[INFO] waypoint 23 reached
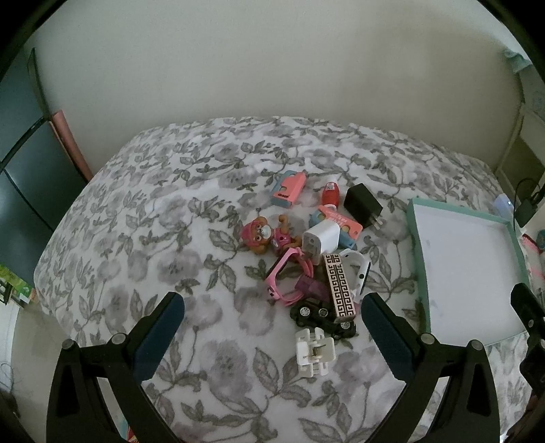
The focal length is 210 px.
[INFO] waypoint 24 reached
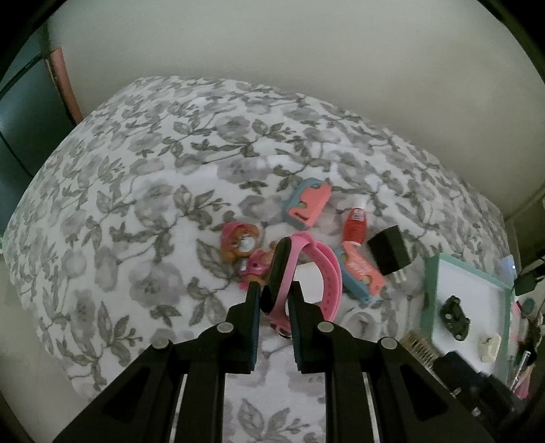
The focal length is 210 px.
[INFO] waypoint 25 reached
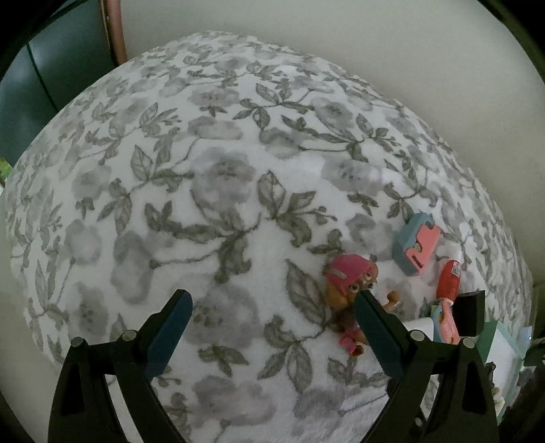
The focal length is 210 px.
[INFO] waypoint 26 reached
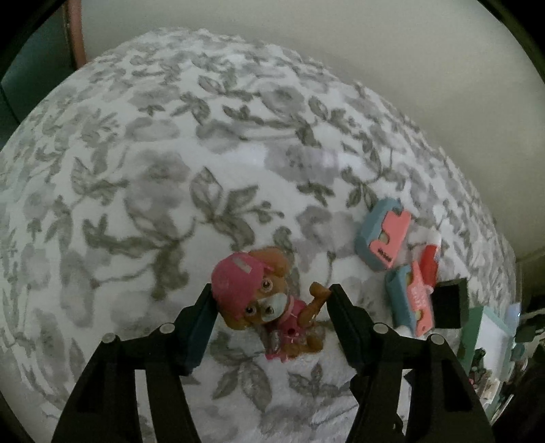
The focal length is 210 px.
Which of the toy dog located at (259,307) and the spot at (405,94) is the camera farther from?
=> The spot at (405,94)
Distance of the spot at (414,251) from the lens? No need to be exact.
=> 19 centimeters
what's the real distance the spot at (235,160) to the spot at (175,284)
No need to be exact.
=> 11 centimeters
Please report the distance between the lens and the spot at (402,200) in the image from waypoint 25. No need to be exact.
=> 20 centimeters
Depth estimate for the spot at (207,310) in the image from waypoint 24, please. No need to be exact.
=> 20 centimeters
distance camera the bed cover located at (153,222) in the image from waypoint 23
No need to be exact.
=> 33 centimeters
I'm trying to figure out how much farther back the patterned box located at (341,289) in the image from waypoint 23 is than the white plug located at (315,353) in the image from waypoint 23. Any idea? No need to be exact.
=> 3 centimeters
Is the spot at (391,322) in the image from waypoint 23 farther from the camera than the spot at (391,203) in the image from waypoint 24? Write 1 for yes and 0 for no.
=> 0
